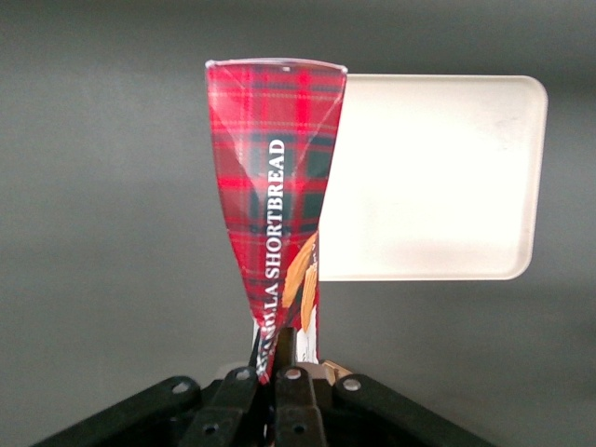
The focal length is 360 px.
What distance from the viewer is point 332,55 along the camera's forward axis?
44.9 cm

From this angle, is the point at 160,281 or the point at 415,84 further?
the point at 160,281

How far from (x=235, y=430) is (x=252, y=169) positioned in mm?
68

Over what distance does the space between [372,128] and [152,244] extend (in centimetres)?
32.7

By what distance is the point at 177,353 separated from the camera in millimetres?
508

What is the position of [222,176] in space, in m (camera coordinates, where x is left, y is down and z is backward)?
(0.023, -0.015, -0.107)

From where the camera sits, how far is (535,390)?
52.5 centimetres

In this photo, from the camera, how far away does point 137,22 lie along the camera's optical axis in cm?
44.0

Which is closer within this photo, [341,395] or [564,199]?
[341,395]

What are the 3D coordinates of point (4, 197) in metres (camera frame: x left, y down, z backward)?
(0.388, -0.040, -0.470)

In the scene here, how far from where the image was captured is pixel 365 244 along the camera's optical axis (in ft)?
1.593

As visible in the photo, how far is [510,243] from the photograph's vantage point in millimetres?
490

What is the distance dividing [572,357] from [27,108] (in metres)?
0.812

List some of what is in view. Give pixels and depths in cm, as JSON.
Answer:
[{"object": "cream-white tray", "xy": [439, 178], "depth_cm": 47.4}, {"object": "box", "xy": [275, 196], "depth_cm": 10.6}]

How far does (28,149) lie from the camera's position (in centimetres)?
46.1

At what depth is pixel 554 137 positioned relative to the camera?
46.8 centimetres

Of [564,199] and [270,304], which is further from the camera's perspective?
[564,199]

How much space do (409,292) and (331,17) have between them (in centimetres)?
37.1
